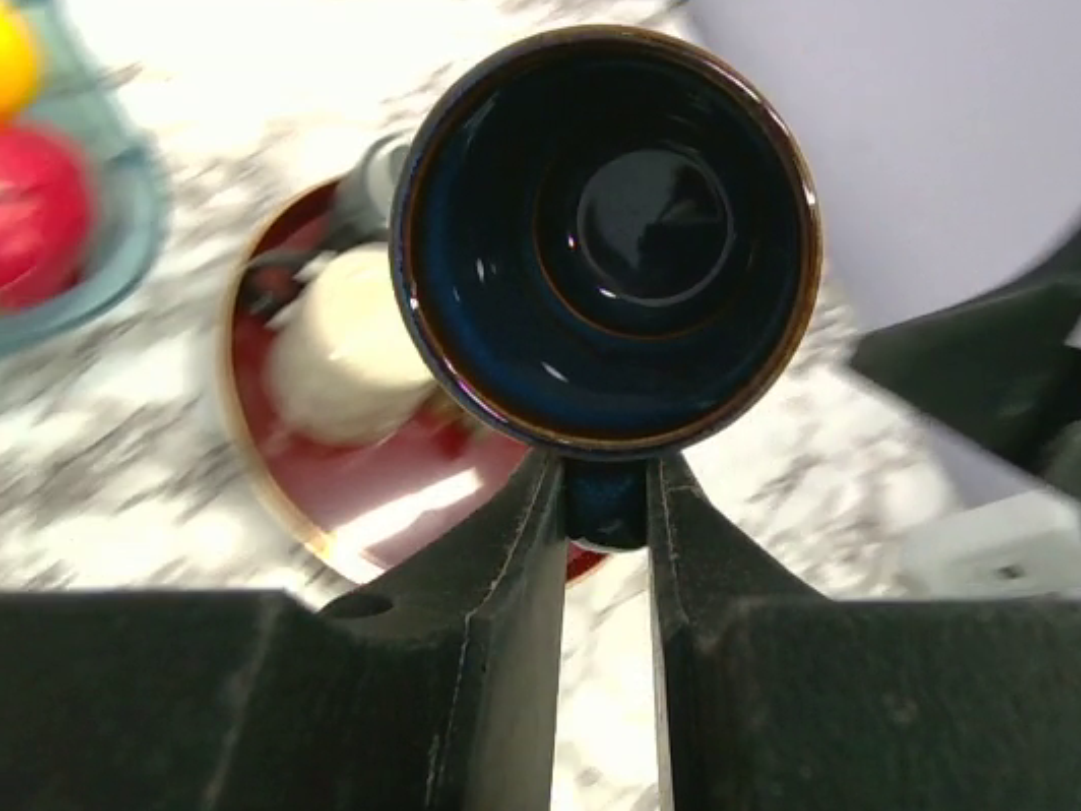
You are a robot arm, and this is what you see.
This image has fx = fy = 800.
Prompt: Would the red plate at <364, 509> mostly fit inside a crop of the image's right half?
Response: no

Prompt: Would the part of the red plate at <364, 509> be in the half of this photo touching the neighbouring image if the neighbour went on the left?
Response: yes

